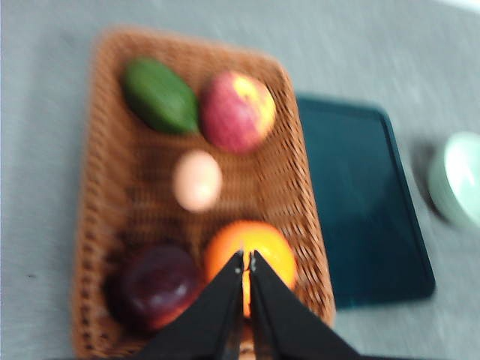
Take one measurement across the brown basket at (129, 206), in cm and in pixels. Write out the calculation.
Real size: about 20.4 cm
Endpoints: (80, 198), (307, 164)
Size in pixels = sqrt((307 - 80)^2 + (198 - 164)^2) = 230 px
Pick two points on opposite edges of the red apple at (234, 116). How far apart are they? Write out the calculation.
Real size: about 7.7 cm
Endpoints: (221, 148), (252, 78)
Size in pixels = sqrt((252 - 221)^2 + (148 - 78)^2) = 77 px
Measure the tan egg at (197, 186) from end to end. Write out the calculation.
Real size: about 5.9 cm
Endpoints: (197, 150), (197, 211)
Size in pixels = 211 - 150 = 61 px
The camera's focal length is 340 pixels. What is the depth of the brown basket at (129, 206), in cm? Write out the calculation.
Distance = focal length * real size / size in pixels = 340 * 20.4 / 230 = 30.2 cm
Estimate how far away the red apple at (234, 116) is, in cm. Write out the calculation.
Distance = focal length * real size / size in pixels = 340 * 7.7 / 77 = 34.0 cm
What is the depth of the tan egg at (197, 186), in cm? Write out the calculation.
Distance = focal length * real size / size in pixels = 340 * 5.9 / 61 = 32.9 cm
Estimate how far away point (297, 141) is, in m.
0.346
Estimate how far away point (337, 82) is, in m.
0.496
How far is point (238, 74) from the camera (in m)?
0.377
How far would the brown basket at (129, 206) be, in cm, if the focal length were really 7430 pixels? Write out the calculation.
Distance = focal length * real size / size in pixels = 7430 * 20.4 / 230 = 659.0 cm
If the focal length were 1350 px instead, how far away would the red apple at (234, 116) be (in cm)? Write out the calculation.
Distance = focal length * real size / size in pixels = 1350 * 7.7 / 77 = 135.0 cm
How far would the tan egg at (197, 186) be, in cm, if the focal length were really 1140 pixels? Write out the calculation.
Distance = focal length * real size / size in pixels = 1140 * 5.9 / 61 = 110.3 cm
